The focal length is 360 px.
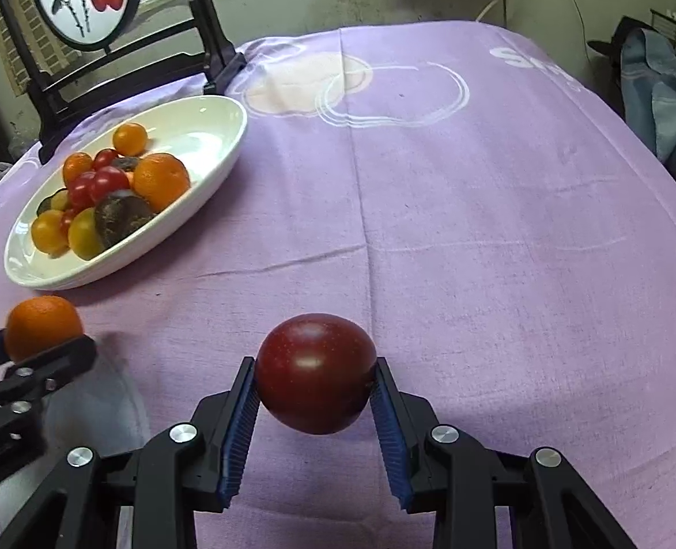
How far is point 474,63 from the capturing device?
1.089ft

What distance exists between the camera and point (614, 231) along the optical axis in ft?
0.562

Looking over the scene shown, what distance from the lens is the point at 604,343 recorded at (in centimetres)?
13.3

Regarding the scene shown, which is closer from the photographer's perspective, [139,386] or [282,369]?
[282,369]

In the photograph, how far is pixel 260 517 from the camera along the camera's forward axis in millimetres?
115

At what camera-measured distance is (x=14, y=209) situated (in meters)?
0.323

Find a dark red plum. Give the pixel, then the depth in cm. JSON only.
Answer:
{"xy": [315, 382], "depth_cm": 9.7}

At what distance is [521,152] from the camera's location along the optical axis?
22.7cm

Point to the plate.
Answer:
(222, 156)

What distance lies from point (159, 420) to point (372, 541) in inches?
4.43

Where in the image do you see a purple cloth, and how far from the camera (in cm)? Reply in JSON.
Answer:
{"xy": [487, 242], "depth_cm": 18.3}

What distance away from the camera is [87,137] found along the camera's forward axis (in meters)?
0.402

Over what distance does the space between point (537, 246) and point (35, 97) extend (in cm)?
71.3

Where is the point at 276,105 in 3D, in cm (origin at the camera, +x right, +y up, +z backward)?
(-6.1, 17.5, -33.5)

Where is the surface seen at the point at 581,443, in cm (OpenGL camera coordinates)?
(10.2, -6.9, -10.9)

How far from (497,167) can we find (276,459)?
220 millimetres

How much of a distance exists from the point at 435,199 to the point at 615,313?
0.413ft

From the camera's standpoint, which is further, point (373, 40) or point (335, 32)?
point (335, 32)

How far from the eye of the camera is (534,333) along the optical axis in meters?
0.145

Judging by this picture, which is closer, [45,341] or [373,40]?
[45,341]
